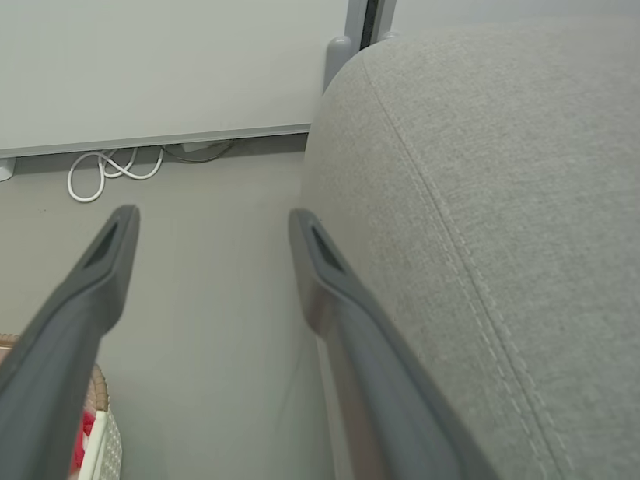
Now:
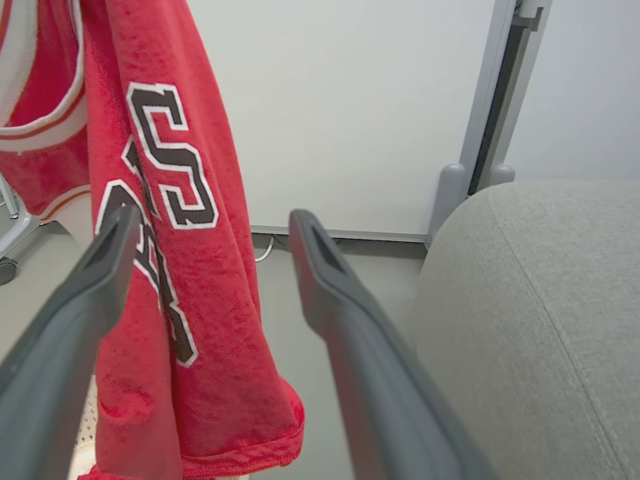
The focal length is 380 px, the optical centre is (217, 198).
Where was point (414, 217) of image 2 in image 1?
[301, 104]
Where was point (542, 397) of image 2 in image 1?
[416, 288]
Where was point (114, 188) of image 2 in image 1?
out of view
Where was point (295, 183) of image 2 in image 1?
[171, 81]
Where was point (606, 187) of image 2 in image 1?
[493, 27]
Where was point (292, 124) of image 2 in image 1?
[151, 4]
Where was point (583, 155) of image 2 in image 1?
[470, 14]
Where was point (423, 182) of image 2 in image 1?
[309, 63]
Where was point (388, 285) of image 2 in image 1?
[285, 183]
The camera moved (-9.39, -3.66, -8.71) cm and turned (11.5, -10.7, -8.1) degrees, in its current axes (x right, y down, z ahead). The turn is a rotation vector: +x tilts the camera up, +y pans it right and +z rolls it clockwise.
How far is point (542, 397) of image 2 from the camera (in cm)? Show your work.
In image 1: (416, 288)
Lens distortion: too large to triangulate
Estimated depth ≈ 23.9 cm
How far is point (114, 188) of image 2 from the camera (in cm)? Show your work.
In image 1: out of view, so can't triangulate
Estimated depth ≈ 13.0 cm
